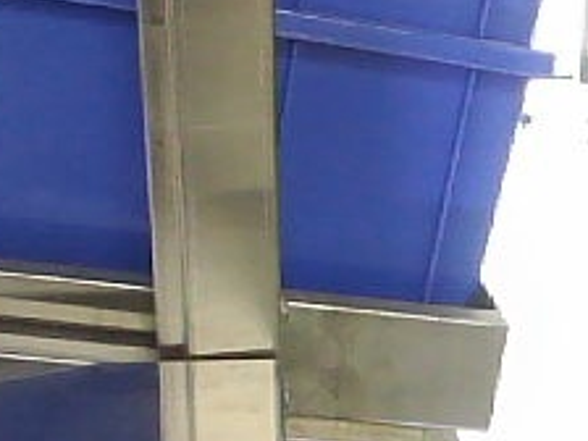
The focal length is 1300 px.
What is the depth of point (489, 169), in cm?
74.8
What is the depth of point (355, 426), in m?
0.76
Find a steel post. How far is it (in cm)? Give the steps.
Position in the image: (203, 53)
Edges: (152, 221), (278, 219)
Size in pixels = sqrt((278 - 152)^2 + (221 - 219)^2) = 126 px
True size ≈ 6.2 cm
Depth = focal length * true size / size in pixels = 1300 * 6.2 / 126 = 64.0 cm
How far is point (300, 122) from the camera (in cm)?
72.3
